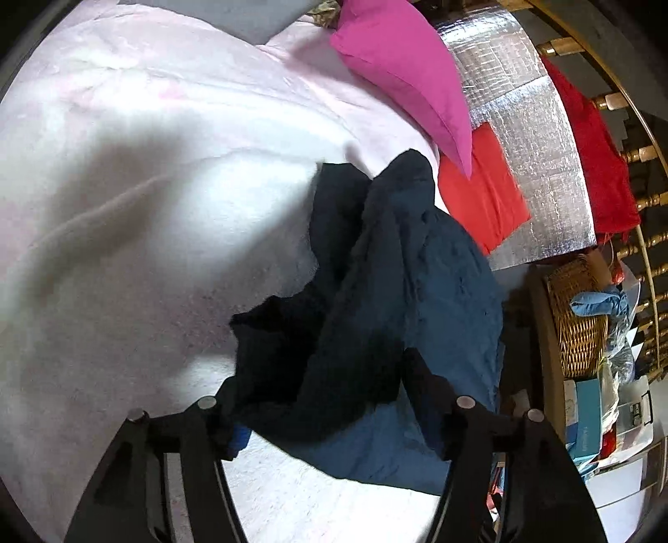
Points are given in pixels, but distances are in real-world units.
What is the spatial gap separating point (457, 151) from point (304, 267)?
0.428 m

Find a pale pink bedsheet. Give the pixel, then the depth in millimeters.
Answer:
[167, 125], 121 millimeters

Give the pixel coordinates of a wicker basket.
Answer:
(577, 321)

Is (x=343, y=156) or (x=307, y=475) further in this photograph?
(x=343, y=156)

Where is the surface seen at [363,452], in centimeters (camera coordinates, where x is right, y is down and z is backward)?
(1.4, 8.1, -10.4)

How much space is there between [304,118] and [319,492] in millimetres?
353

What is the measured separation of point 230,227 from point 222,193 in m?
0.025

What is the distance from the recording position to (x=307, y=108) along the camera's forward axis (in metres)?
0.251

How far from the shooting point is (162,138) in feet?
0.386

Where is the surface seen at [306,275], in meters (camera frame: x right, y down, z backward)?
(-0.020, -0.008, -0.186)

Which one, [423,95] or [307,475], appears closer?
[307,475]

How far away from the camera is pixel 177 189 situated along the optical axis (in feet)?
0.405

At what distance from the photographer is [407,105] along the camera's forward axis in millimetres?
339

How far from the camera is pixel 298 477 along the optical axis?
0.446 feet

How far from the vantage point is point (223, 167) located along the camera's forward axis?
0.495 feet

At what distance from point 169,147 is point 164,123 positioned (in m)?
0.024

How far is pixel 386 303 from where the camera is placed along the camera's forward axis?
0.388 ft

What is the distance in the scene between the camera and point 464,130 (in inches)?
14.88

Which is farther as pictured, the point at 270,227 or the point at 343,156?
the point at 343,156
